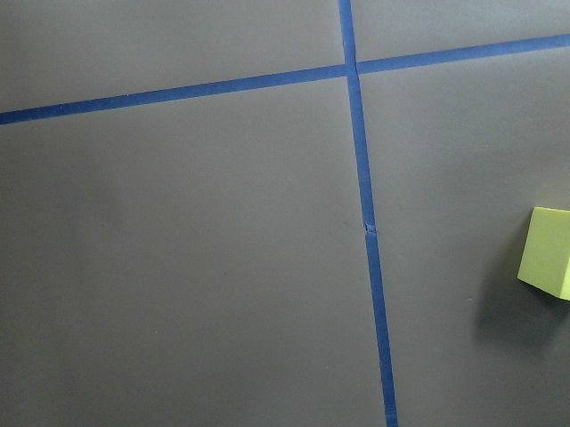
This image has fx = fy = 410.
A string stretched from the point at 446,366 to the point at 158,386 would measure 254 millimeters.
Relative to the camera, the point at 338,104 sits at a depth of 344 millimeters.
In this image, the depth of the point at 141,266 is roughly 361 millimeters.
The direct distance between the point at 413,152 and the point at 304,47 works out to 126 millimeters.
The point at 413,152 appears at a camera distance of 345 millimeters.
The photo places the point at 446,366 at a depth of 359 millimeters.
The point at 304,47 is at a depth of 342 millimeters.
